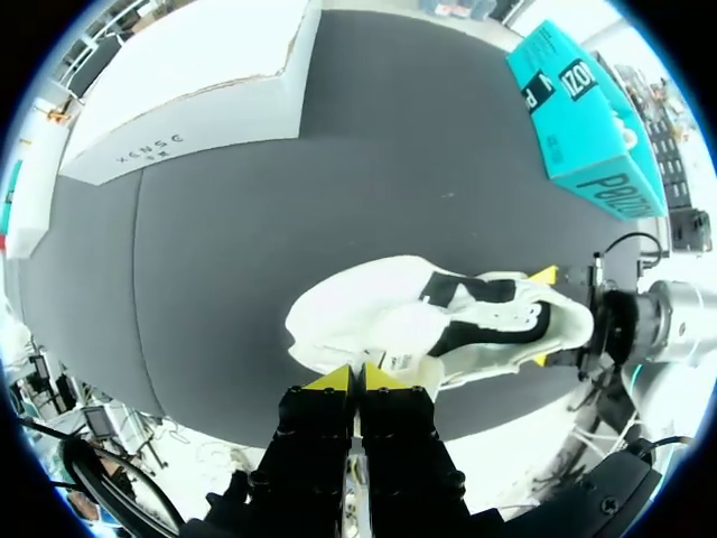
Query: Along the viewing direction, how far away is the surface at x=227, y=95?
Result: The depth is 12.6 centimeters.
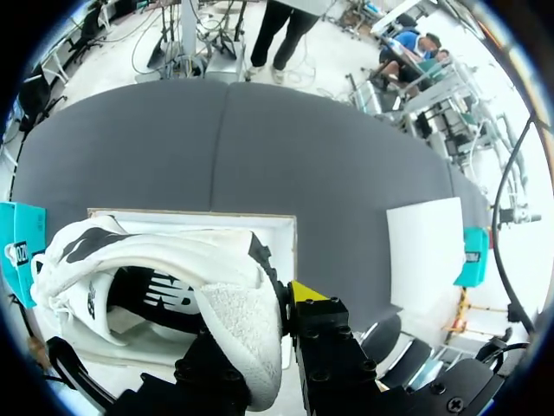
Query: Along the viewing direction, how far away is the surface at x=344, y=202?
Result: The depth is 43.7 centimeters.
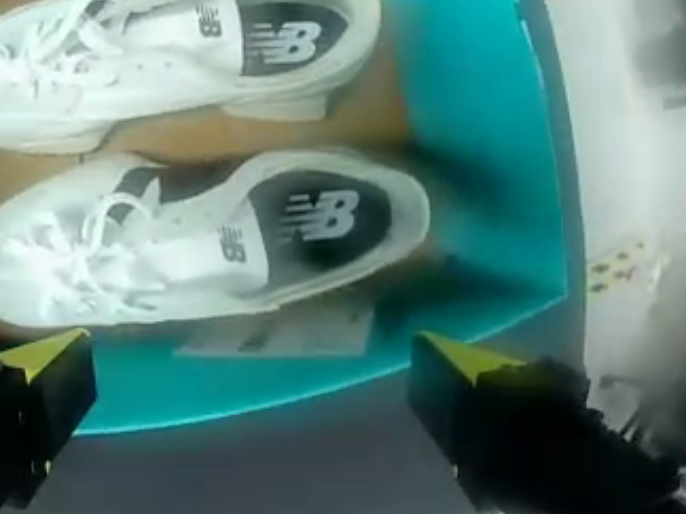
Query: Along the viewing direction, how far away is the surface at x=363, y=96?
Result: The depth is 32.8 centimeters.
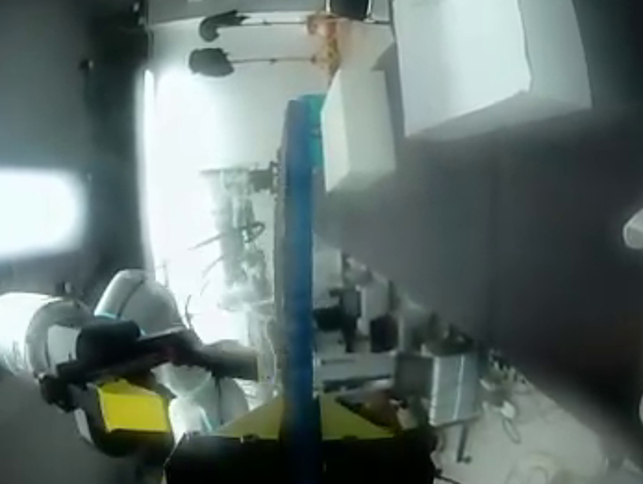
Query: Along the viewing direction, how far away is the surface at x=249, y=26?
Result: The depth is 420.8 centimeters.
